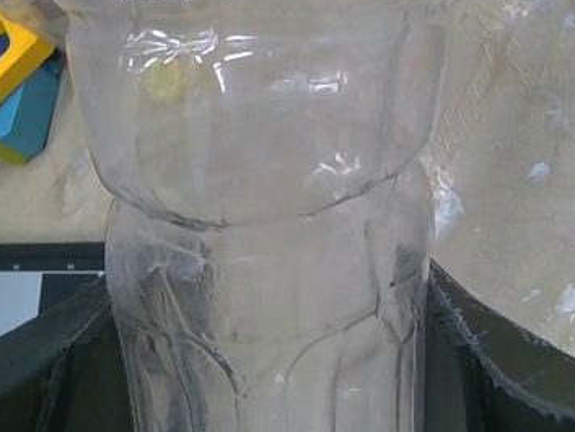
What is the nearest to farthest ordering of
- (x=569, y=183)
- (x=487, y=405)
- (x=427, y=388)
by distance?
(x=487, y=405)
(x=427, y=388)
(x=569, y=183)

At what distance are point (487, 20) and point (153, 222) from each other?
0.907 feet

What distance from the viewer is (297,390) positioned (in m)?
0.09

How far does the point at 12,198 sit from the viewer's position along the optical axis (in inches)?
15.36

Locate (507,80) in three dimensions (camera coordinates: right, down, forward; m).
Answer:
(0.108, -0.067, 0.303)

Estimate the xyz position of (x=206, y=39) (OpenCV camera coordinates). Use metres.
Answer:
(-0.009, -0.020, 0.073)

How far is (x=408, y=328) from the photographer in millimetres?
102

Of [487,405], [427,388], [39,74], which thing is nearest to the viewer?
[487,405]

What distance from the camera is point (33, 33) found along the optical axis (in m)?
0.35

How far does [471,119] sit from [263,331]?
0.811ft

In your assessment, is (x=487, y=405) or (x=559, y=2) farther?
(x=559, y=2)

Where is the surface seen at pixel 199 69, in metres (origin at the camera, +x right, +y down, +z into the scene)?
(-0.010, -0.017, 0.072)

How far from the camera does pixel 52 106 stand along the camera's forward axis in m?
0.39

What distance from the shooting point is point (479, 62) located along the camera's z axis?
30.9 centimetres

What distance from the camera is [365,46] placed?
3.01 inches

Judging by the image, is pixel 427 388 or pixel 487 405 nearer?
pixel 487 405

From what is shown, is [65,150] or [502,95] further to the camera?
[65,150]

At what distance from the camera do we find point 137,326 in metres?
0.10

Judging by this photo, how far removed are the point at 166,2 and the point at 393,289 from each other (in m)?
0.05

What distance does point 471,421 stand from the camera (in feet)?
0.26

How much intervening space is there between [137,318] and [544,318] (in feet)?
0.78

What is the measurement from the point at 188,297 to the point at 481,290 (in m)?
0.23
